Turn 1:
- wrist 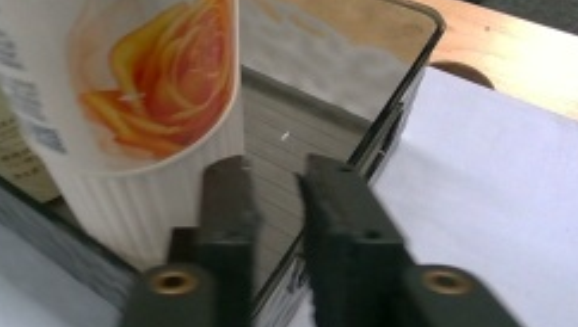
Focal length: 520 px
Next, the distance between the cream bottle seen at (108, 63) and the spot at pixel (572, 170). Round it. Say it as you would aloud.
twenty-four centimetres
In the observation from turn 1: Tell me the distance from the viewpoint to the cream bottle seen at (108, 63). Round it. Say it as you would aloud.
ten centimetres
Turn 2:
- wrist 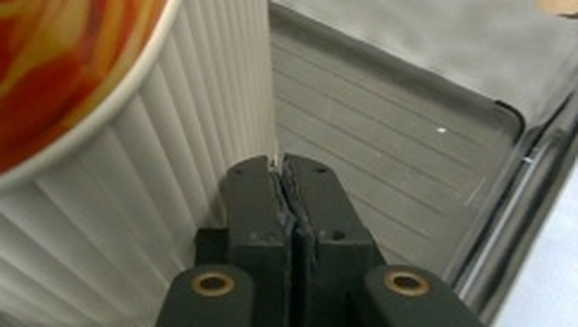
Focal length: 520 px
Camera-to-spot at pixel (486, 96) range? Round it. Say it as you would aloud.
nineteen centimetres
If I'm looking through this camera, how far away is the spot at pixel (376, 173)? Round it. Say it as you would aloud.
eighteen centimetres
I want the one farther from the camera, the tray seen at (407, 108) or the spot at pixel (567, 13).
the tray seen at (407, 108)
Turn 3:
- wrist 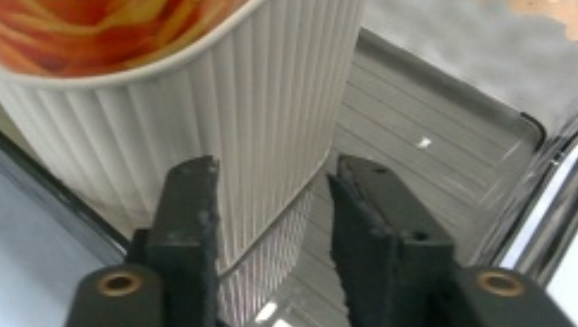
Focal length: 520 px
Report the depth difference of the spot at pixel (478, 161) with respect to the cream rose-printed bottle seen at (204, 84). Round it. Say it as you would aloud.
thirteen centimetres
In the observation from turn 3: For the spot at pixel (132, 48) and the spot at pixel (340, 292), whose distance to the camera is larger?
the spot at pixel (340, 292)
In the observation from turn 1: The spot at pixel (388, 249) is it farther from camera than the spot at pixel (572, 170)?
no
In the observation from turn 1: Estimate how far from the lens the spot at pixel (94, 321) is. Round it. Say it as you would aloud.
twenty-one centimetres
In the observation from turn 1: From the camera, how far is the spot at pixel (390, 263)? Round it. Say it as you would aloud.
eight centimetres
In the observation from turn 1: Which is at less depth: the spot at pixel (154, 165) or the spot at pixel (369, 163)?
the spot at pixel (154, 165)
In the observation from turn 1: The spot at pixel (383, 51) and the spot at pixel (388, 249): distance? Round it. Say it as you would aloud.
eighteen centimetres
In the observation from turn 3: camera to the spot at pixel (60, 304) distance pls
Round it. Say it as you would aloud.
seventeen centimetres
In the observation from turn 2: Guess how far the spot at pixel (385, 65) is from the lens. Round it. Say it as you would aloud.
twenty centimetres
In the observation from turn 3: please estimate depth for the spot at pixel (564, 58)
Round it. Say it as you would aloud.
nineteen centimetres
